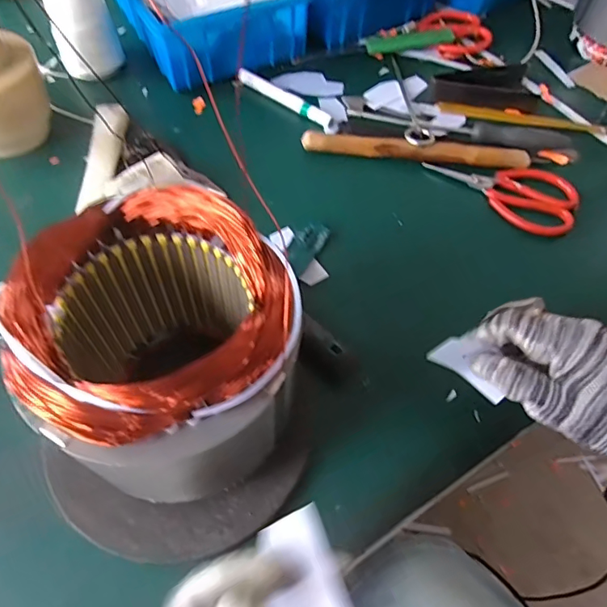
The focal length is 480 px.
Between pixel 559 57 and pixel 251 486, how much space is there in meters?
0.684

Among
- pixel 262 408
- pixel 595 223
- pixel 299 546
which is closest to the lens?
pixel 299 546

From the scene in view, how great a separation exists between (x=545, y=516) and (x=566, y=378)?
33.13 inches

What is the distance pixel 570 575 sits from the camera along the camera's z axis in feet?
3.055

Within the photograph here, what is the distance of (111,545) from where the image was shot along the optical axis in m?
0.318

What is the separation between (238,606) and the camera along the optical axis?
0.176 m

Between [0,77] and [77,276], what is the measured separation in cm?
33.0

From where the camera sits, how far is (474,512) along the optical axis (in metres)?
1.017

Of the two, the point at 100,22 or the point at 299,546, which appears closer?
the point at 299,546

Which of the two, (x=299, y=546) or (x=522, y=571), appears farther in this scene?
(x=522, y=571)

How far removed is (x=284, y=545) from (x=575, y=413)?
7.55 inches

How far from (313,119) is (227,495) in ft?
1.393

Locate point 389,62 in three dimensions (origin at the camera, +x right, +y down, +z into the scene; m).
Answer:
(0.113, -0.316, 0.628)

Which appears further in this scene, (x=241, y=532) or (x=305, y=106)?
(x=305, y=106)

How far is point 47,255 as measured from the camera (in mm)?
249

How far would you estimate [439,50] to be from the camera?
0.654 meters

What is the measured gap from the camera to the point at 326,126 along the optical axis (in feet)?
1.856

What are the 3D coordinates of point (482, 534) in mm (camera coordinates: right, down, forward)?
(368, 474, 1001)

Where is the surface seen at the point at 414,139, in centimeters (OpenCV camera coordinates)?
(12.4, -18.4, 53.8)

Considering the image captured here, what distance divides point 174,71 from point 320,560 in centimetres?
55.2

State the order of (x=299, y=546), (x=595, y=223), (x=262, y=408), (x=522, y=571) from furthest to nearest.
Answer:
1. (x=522, y=571)
2. (x=595, y=223)
3. (x=262, y=408)
4. (x=299, y=546)

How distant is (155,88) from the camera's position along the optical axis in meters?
0.596

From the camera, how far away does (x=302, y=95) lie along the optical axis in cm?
59.7
